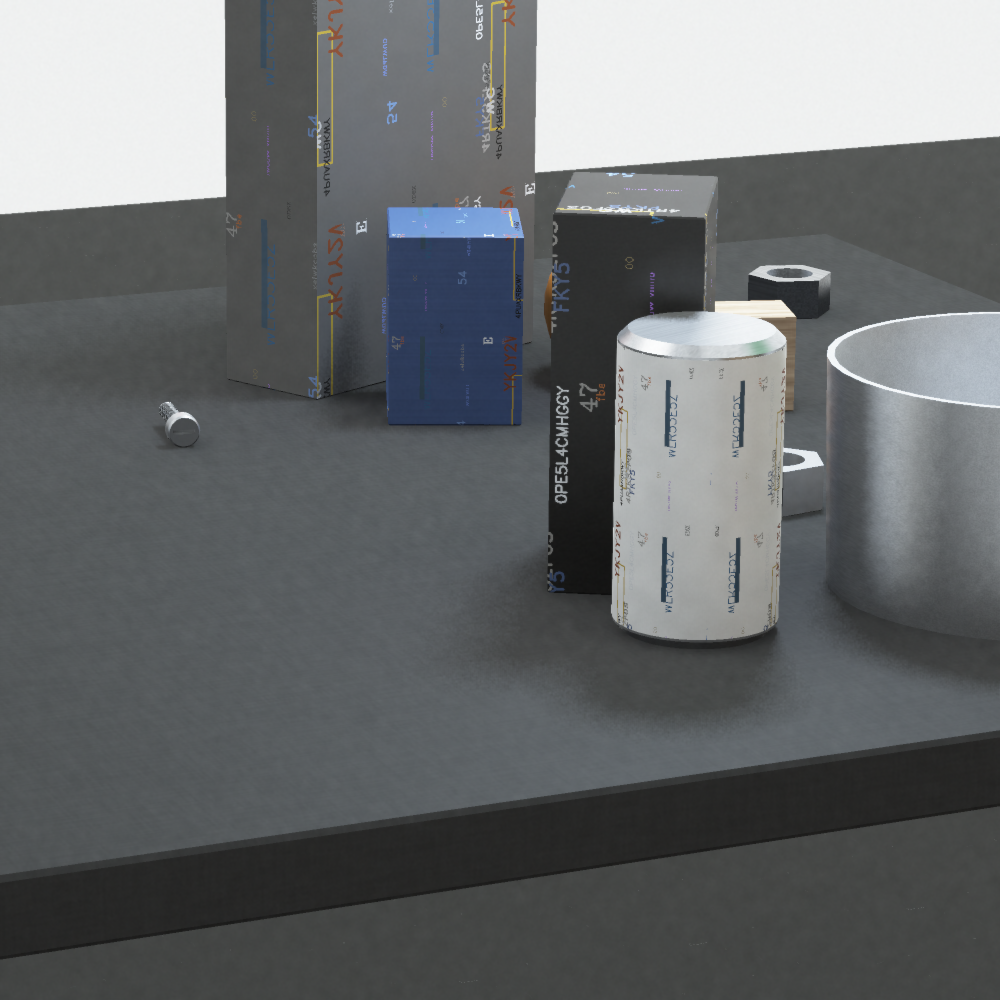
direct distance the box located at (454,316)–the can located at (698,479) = 1.2 ft
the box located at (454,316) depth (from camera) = 6.4 ft
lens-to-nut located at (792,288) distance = 7.1 ft
